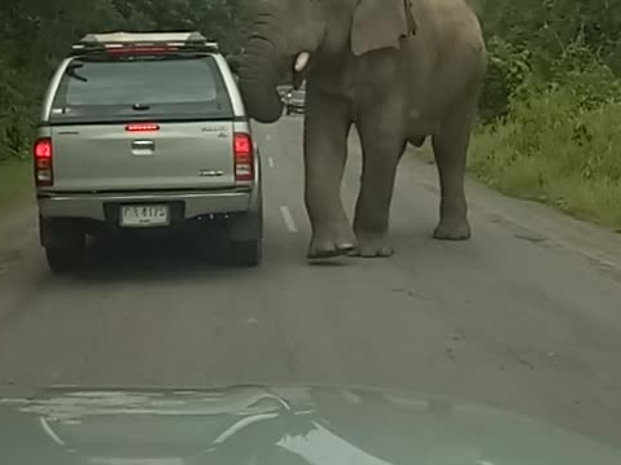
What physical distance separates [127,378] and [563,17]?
3375 cm

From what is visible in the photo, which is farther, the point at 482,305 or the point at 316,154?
the point at 316,154

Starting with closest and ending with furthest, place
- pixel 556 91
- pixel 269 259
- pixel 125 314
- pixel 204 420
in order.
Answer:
pixel 204 420 < pixel 125 314 < pixel 269 259 < pixel 556 91

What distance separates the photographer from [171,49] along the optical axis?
512 inches

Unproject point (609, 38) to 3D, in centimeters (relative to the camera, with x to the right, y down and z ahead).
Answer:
(777, -504, 3902)

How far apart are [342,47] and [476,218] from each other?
18.3ft

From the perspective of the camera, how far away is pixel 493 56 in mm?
34568

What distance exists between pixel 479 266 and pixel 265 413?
10.4 meters

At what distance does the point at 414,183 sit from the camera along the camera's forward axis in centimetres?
2561

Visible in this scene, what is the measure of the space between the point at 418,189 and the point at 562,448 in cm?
2052

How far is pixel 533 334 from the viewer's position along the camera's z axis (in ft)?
33.7

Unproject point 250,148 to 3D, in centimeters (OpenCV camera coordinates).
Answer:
(-50, -70, 1245)

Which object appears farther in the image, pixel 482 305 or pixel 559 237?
pixel 559 237

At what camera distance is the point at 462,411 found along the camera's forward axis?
3.91 metres

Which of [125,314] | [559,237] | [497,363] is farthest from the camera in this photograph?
[559,237]

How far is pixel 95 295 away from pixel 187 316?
1.40 metres

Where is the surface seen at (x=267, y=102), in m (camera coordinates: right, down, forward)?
(-0.38, -1.15, 13.25)

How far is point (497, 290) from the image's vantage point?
1232cm

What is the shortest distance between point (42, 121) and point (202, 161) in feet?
4.47

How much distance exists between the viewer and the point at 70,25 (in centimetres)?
4134

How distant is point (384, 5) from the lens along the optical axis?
13831mm

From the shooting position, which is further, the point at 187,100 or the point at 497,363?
the point at 187,100

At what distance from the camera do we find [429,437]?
11.4 ft
